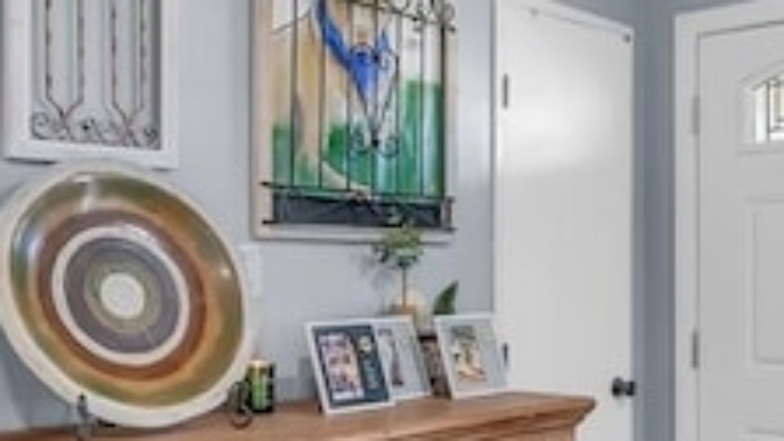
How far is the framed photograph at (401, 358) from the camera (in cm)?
246.5
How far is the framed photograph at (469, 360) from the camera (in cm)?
256.6
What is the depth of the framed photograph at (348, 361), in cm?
231.6
